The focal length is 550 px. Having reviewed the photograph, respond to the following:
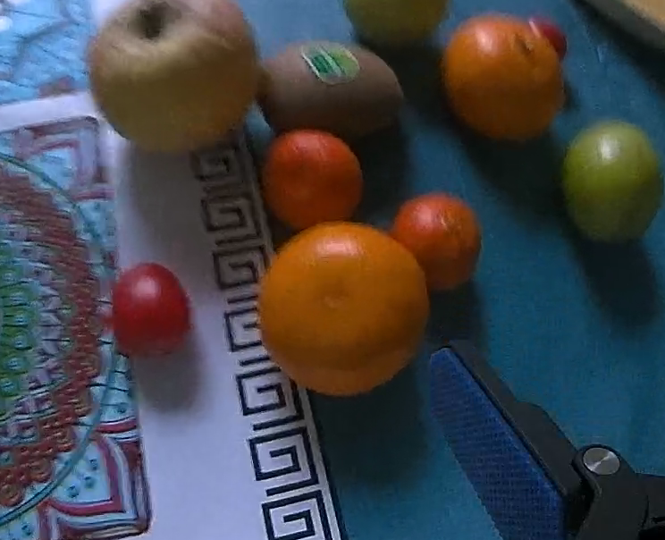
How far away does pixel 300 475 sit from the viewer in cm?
19.2

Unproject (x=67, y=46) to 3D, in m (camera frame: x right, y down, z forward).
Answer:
(-0.133, -0.114, 0.241)

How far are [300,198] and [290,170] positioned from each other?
11 millimetres

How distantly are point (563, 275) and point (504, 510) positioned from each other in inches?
6.80

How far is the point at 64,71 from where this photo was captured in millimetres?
236

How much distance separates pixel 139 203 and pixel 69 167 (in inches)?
1.51

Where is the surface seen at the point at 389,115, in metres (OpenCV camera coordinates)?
(0.026, -0.066, 0.233)

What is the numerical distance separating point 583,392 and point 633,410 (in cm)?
3.1

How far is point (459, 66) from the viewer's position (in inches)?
9.11

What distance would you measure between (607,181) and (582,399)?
3.59 inches

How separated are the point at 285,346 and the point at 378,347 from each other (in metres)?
0.03

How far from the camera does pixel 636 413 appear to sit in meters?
0.22

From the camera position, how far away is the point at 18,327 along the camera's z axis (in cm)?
18.9

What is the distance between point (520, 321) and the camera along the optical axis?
0.23m

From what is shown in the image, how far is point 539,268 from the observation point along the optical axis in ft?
0.79

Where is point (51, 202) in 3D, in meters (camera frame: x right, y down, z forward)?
(-0.119, -0.027, 0.211)

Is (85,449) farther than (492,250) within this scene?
No

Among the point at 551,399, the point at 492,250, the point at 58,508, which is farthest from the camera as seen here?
the point at 492,250

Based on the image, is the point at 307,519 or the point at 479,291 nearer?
the point at 307,519

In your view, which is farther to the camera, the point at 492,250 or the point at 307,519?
the point at 492,250

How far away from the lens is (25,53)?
0.23 meters

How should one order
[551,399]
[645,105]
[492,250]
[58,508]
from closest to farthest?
1. [58,508]
2. [551,399]
3. [492,250]
4. [645,105]

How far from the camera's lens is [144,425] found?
18.8 centimetres
